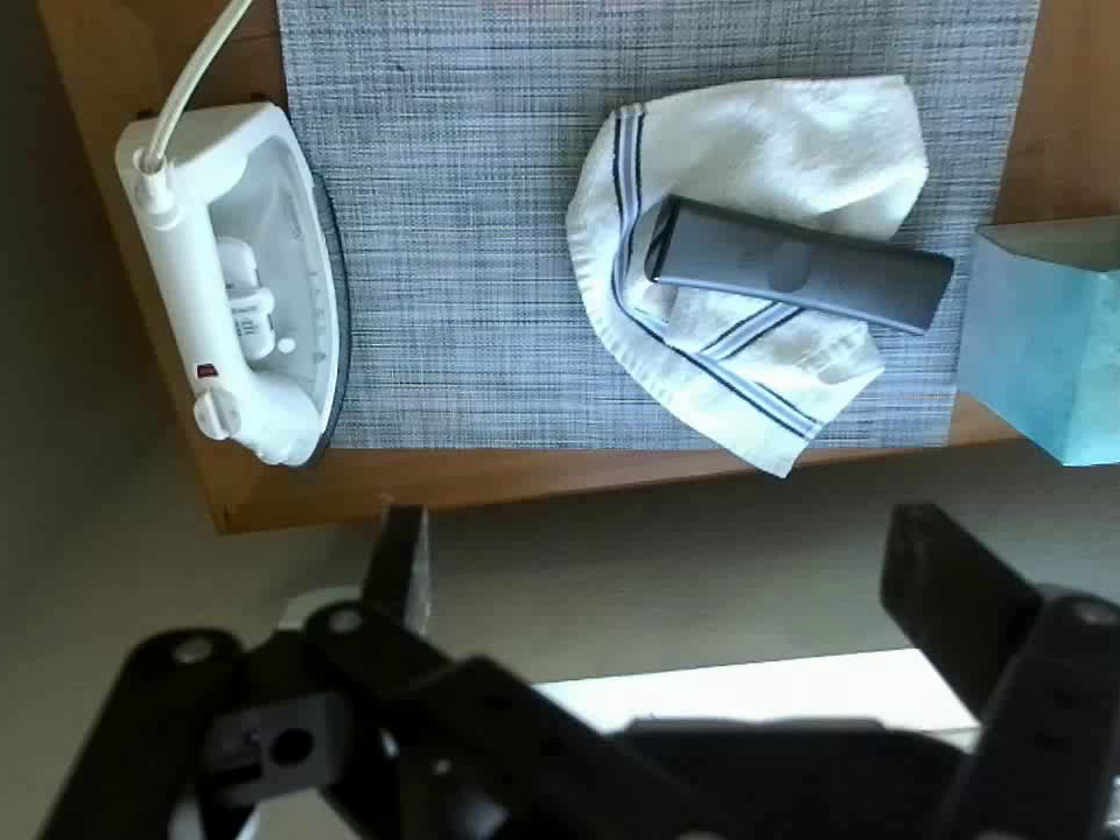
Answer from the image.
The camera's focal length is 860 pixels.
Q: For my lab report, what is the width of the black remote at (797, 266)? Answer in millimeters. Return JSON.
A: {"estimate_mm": 47}
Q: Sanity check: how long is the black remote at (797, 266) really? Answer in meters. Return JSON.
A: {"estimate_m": 0.197}
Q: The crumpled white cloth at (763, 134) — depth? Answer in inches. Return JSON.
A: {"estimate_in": 19.8}
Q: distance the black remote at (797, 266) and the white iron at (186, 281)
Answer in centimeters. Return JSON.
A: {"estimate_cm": 35.1}
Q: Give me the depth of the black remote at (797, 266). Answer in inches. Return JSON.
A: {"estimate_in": 20.2}
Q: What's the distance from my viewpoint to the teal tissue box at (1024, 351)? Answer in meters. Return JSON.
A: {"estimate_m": 0.517}
